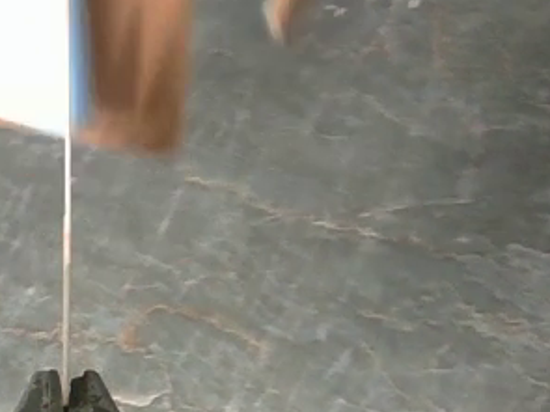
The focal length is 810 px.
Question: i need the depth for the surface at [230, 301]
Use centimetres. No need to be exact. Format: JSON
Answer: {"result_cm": 30}

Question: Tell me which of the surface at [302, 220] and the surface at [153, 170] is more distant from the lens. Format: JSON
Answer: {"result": "surface at [153, 170]"}

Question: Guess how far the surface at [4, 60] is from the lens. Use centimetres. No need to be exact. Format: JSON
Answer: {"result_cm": 15}

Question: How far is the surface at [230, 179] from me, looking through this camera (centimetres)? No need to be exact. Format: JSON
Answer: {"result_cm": 33}

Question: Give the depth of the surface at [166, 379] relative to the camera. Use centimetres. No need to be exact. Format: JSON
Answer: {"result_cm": 30}

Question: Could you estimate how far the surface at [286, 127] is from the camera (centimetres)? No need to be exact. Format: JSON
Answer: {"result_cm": 32}

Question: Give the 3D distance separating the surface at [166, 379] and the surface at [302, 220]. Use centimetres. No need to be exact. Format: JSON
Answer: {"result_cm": 8}

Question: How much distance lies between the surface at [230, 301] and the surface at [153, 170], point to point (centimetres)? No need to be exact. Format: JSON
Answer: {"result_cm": 8}

